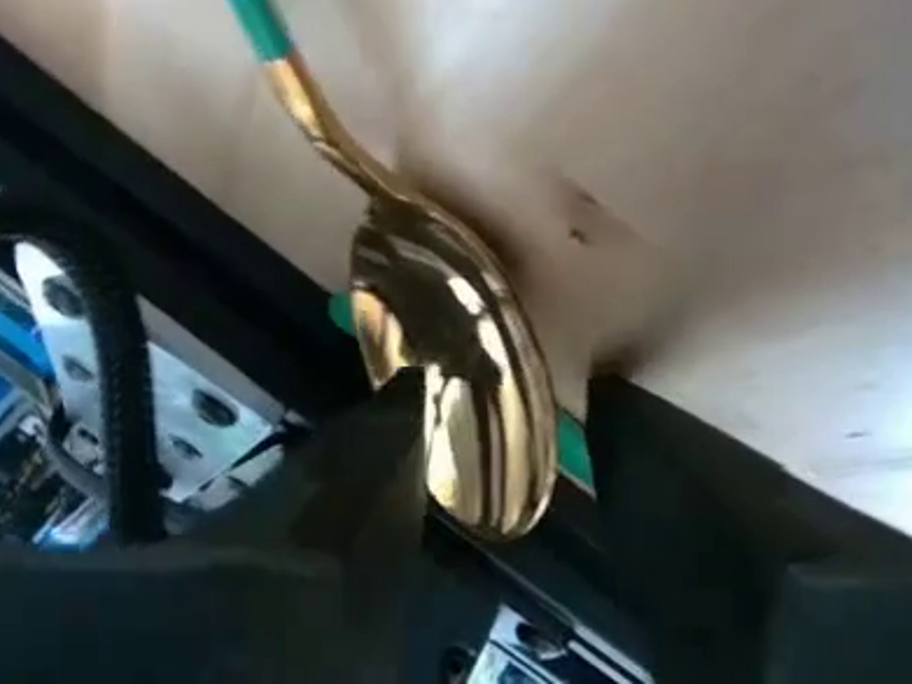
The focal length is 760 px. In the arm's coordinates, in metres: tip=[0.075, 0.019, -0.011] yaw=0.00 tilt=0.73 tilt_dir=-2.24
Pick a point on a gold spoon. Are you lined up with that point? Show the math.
Gold spoon: at (449, 370)
Going straight down, the gripper lands at: (510, 402)
Offset right in the image ≈ -0.007 m
Offset up in the image ≈ 0.010 m
Image right, in the arm's axes = (cos(yaw), sin(yaw)) = (cos(0.00), sin(0.00)) = (1.000, 0.000)
Image up, in the arm's axes = (-sin(yaw), cos(yaw)) = (0.000, 1.000)
Move = offset right × image right + offset up × image up = -0.007 × (1.000, 0.000) + 0.010 × (0.000, 1.000) = (-0.007, 0.010) m
Goal = tip + move = (0.075, 0.019) + (-0.007, 0.010) = (0.068, 0.029) m
Length of the move = √((-0.007)² + 0.010²) = 0.012 m
Lined up (within 0.02 m)? 0.012 < 0.02, so yes
